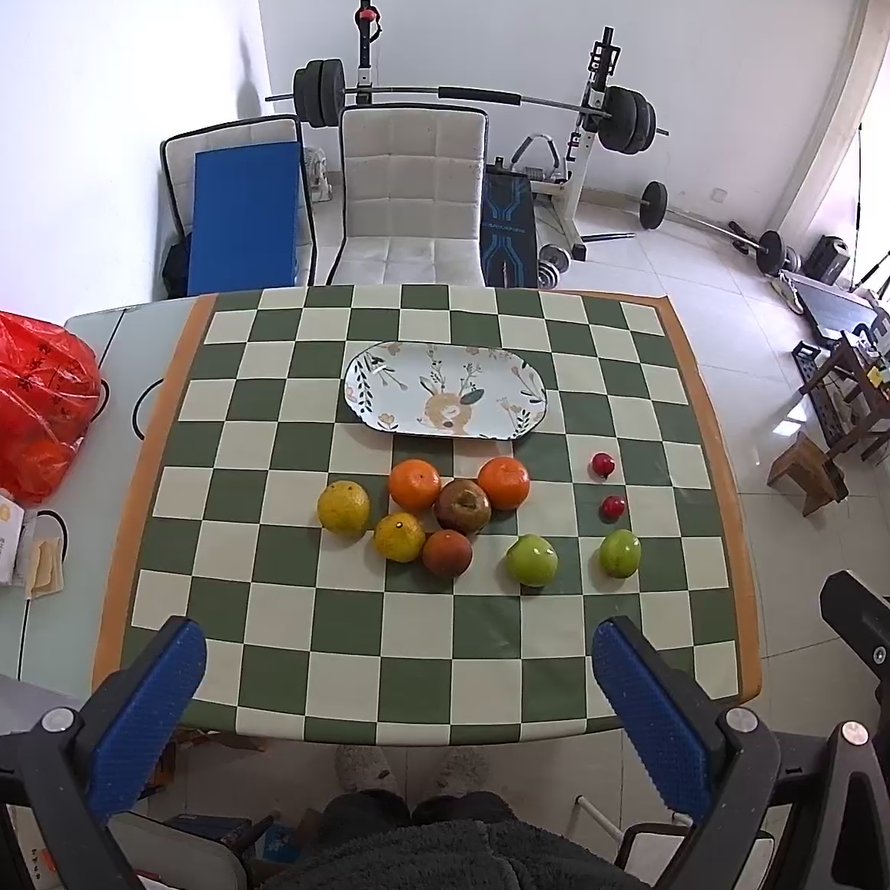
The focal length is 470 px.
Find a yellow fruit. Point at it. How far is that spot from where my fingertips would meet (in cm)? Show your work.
Where the fingertips would meet: at (394, 604), depth ≈ 13.1 cm
Yellow fruit: at (343, 509), depth ≈ 52.0 cm
Ahead = object depth - fingertip depth = 52.0 - 13.1 = 38.9 cm
Right of the fingertips ≈ -5.8 cm
Down from the fingertips ≈ -0.5 cm
Total distance = √(ahead² + right² + down²) = √(38.9² + (-5.8)² + (-0.5)²) = 39.3 cm
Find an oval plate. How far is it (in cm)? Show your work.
Pixel: (406, 387)
Opposite edges: (344, 383), (545, 397)
Apparent size = √((545 - 344)² + (397 - 383)²) = 201 px
Real size ≈ 27.7 cm
Distance from the camera = focal length × real size / apparent size = 470 × 27.7 / 201 = 64.8 cm
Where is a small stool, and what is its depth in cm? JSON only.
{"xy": [795, 463], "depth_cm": 123.4}
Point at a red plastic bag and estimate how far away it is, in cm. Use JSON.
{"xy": [22, 383], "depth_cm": 48.8}
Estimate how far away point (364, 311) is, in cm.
72.3
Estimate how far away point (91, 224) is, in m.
0.768
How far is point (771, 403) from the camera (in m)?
1.558
